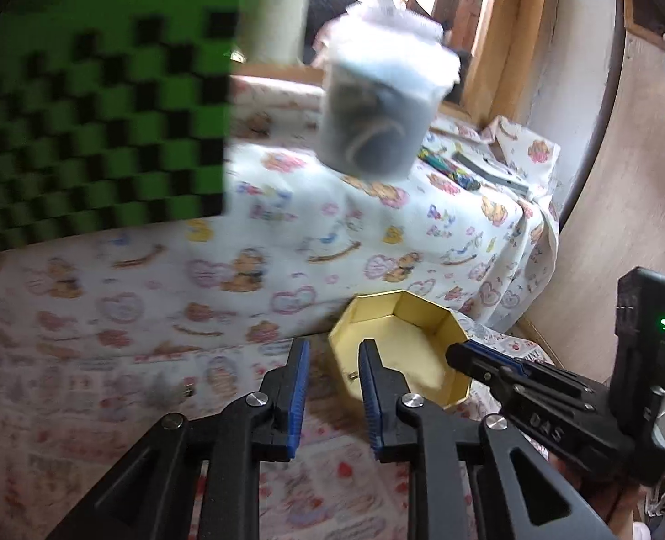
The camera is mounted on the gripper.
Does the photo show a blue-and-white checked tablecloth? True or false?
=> False.
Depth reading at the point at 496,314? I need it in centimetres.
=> Around 40.2 centimetres.
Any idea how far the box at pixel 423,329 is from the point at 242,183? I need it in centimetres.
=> Around 22.3 centimetres.
